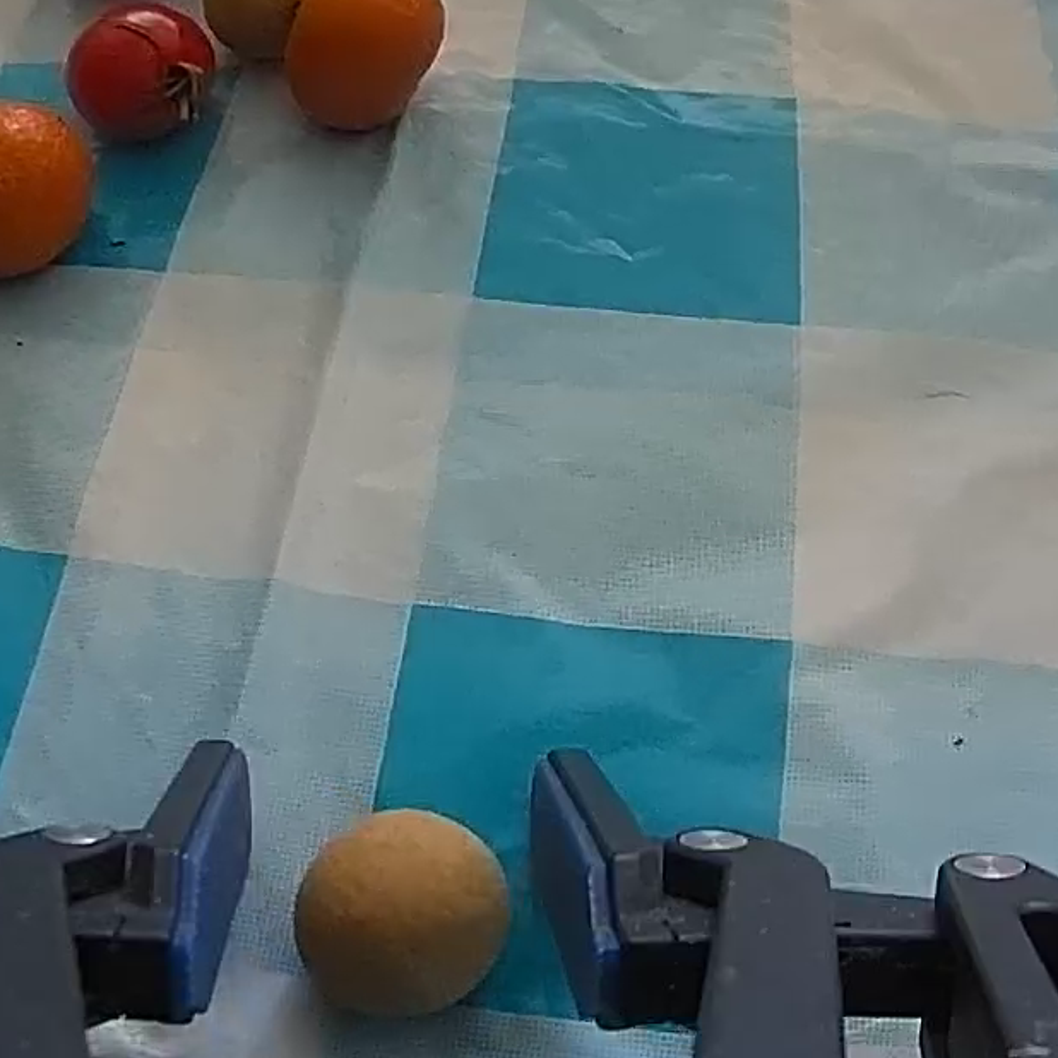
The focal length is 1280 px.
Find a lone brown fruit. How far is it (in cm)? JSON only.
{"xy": [401, 911], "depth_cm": 14.6}
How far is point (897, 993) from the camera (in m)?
0.089
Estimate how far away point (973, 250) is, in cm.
20.7
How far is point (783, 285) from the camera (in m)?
0.208
